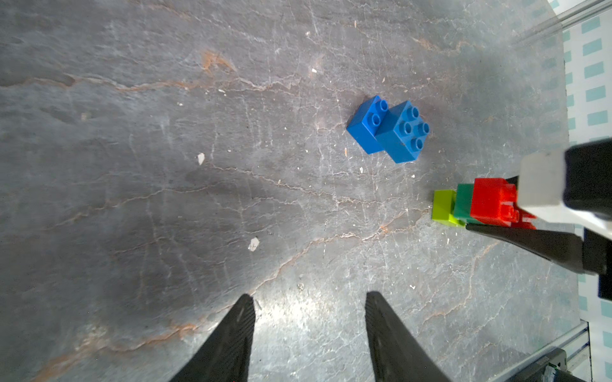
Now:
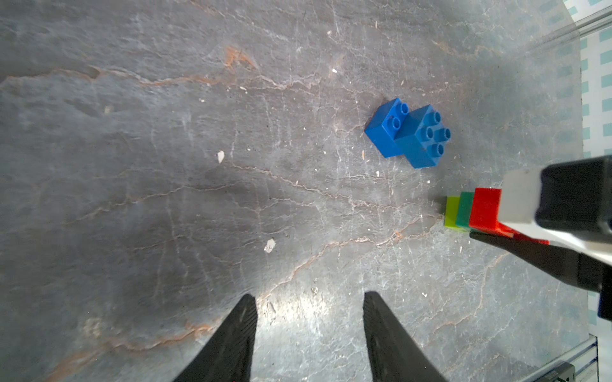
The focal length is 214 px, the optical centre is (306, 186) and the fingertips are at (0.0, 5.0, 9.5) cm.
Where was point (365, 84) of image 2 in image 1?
[346, 83]
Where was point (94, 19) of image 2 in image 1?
[68, 28]
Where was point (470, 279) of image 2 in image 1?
[458, 270]
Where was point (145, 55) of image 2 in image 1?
[121, 61]
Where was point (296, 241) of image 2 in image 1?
[281, 239]
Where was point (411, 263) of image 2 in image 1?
[398, 256]
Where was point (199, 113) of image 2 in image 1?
[177, 117]
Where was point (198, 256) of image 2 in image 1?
[181, 257]
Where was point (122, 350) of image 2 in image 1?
[106, 351]
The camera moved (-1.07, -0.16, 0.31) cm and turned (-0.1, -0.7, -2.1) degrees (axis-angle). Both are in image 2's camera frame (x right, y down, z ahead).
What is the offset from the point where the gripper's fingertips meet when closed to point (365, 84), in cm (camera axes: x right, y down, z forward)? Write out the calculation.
Match in image 1: (346, 83)
Lens distortion: small, but non-square pixels can throw off triangulation
Depth by eye ≈ 18.3 cm
Right of the camera ≈ 5.0 cm
Down from the camera ≈ -8.2 cm
From the fingertips = (right, down, depth) - fingertips = (5.0, -8.2, 18.3) - (0.0, 5.0, 9.5) = (5.0, -13.2, 8.8) cm
If I closed now, would that point be between the fingertips? no
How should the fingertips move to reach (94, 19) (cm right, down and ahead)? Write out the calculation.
Match in image 1: (68, 28)
Lens distortion: small
Corrected for the turn = (68, 28) rotated by (0.1, 0.7, 2.1) degrees = (79, 21)
Disparity in x = 79 - 94 = -15 px
Pixels from centre = 79 - 306 = -227 px
Depth = (focal length × move right - pixels from centre × move ahead) / disparity = (214 × (-1.07) - (-227) × 0.31) / (-15) = (-228.98 - (-70.37)) / (-15) = -158.61 / (-15) = 10.6 cm
Right of the camera ≈ -10.6 cm
Down from the camera ≈ -7.8 cm
From the fingertips = (right, down, depth) - fingertips = (-10.6, -7.8, 10.6) - (0.0, 5.0, 9.5) = (-10.6, -12.8, 1.1) cm
If I closed now, would that point be between the fingertips? no
